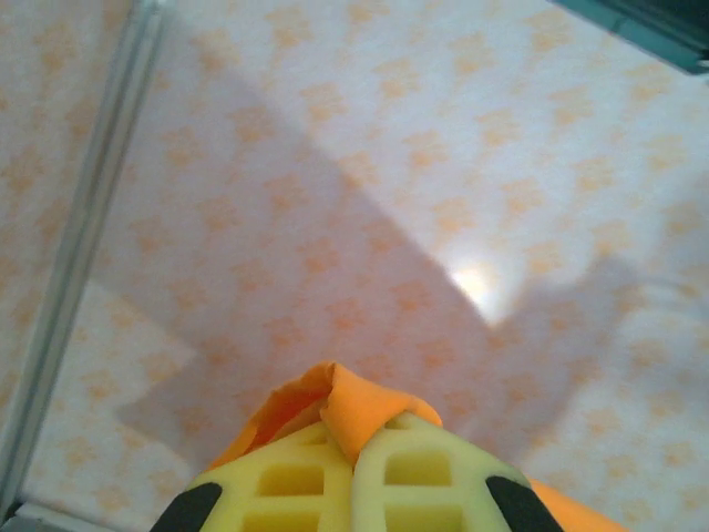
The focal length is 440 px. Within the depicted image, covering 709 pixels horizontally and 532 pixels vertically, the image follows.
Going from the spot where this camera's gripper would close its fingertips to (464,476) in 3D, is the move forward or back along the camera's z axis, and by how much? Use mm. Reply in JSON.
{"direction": "back", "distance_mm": 30}

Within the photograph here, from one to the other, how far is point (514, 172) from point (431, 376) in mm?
307

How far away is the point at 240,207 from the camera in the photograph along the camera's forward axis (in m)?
0.569

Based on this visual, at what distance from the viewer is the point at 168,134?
0.543 meters

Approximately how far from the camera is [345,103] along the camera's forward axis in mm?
537

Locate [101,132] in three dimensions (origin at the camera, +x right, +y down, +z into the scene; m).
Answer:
(-0.293, -0.159, 0.510)

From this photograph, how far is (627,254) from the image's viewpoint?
594mm

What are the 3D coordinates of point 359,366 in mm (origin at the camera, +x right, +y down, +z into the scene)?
(15, 144, 631)

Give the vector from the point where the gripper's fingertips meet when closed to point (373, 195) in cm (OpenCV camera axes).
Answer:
(3.1, -12.8, 47.4)

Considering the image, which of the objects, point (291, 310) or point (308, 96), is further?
point (291, 310)

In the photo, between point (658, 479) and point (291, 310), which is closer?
point (291, 310)

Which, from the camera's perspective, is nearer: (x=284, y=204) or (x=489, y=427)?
(x=284, y=204)

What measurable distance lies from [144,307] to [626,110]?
0.686m

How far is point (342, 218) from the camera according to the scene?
1.886ft

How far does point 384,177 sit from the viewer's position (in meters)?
0.562

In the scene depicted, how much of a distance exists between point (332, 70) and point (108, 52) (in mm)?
251

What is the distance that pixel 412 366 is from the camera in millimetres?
632

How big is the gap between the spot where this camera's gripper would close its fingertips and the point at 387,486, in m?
0.031

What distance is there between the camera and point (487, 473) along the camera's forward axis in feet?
0.208

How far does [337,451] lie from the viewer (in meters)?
0.072

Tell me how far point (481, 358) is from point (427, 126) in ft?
1.094

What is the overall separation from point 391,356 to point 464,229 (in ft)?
0.676

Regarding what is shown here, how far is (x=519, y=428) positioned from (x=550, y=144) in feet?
1.369

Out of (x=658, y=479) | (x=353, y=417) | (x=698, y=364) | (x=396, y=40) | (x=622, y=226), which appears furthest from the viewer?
(x=658, y=479)

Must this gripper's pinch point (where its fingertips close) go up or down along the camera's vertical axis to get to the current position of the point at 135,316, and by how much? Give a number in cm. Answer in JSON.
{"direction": "down", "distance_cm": 3.4}

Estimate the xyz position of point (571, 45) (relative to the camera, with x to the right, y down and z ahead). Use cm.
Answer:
(27.0, -26.9, 52.5)

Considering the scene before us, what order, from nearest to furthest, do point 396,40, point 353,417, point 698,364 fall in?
point 353,417 < point 396,40 < point 698,364
